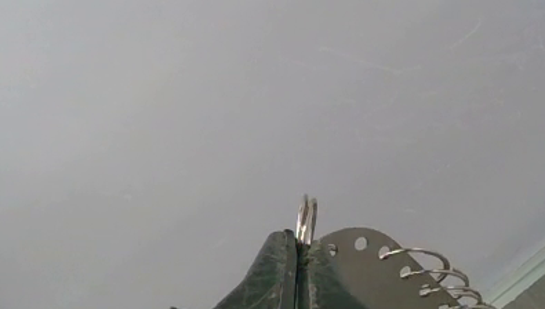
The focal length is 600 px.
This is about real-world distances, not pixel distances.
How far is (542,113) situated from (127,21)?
540 mm

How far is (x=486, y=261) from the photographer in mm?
836

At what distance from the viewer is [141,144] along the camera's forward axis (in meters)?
0.703

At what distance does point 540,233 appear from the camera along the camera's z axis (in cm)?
83.4

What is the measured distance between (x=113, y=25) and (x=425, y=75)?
1.217ft

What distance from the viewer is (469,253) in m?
0.826

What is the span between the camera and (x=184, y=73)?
2.255 feet

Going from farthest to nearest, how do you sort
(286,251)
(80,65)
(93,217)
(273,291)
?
1. (93,217)
2. (80,65)
3. (286,251)
4. (273,291)

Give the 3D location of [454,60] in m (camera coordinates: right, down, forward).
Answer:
(0.228, -0.118, 0.738)

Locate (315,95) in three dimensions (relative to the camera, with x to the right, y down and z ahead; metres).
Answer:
(0.052, -0.070, 0.721)

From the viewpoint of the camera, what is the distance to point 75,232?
720 millimetres

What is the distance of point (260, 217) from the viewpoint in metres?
0.755

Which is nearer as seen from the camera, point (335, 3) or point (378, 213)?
point (335, 3)

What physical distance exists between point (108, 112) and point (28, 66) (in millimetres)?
94

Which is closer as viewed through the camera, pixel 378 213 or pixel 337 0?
pixel 337 0

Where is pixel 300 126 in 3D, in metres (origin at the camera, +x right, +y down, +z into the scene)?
(0.035, -0.034, 0.729)

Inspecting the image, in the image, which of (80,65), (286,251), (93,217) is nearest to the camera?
(286,251)

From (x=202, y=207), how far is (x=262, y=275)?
0.630 m

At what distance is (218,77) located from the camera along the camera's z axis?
69.5 cm

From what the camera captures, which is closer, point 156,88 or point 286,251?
point 286,251

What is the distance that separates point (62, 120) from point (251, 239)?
0.266 metres

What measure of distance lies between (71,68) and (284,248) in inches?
23.04

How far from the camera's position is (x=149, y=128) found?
699mm
